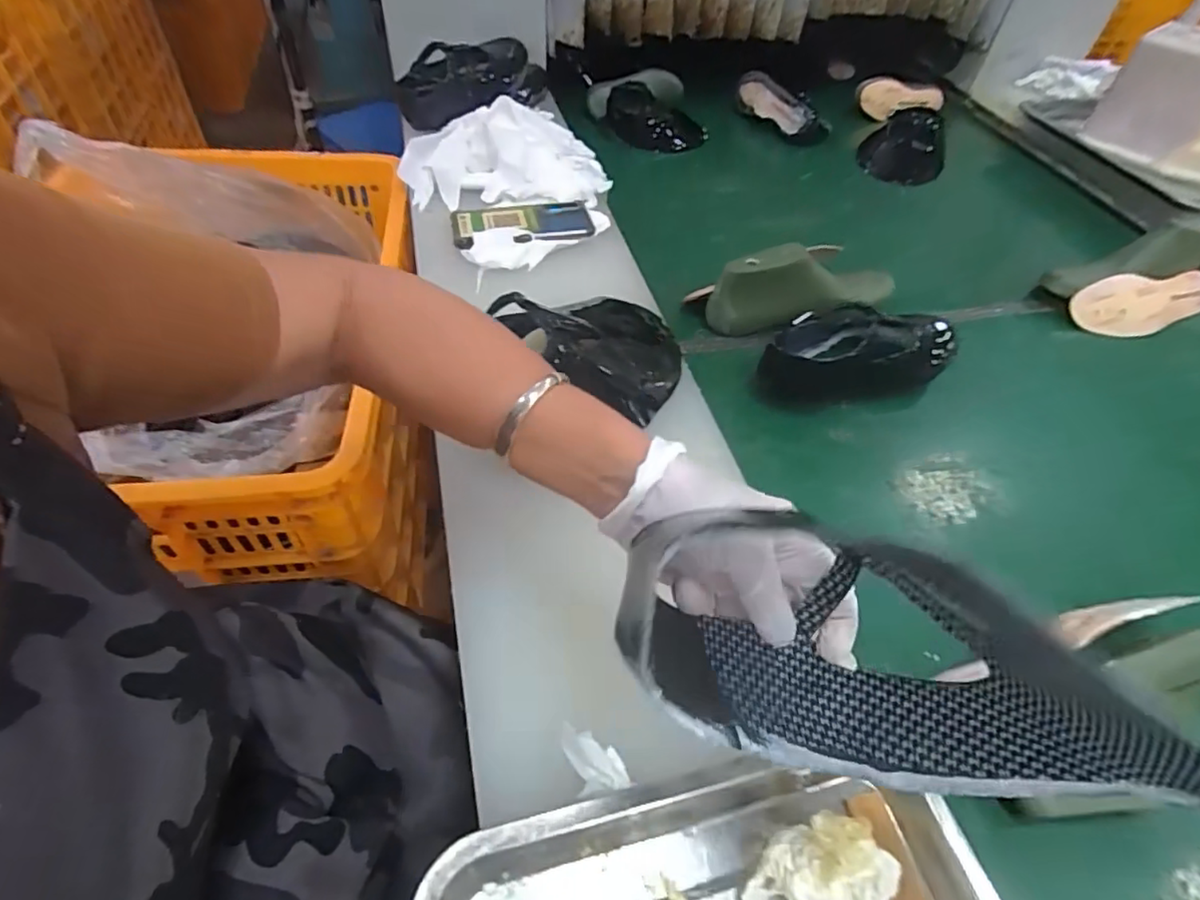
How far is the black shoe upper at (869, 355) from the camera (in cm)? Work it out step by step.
Edges: (758, 364), (957, 342)
Physical size parallel to the image plane ~ 21.2 cm
Apparent size = sqrt((957 - 758)**2 + (364 - 342)**2) = 200 px
Focal length ~ 610 px
Depth = focal length * physical size / apparent size = 610 * 21.2 / 200 = 64.7 cm
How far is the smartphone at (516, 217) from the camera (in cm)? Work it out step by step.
Edges: (452, 231), (592, 219)
Physical size parallel to the image plane ~ 16.9 cm
Apparent size = sqrt((592 - 452)**2 + (231 - 219)**2) = 141 px
Depth = focal length * physical size / apparent size = 610 * 16.9 / 141 = 73.1 cm
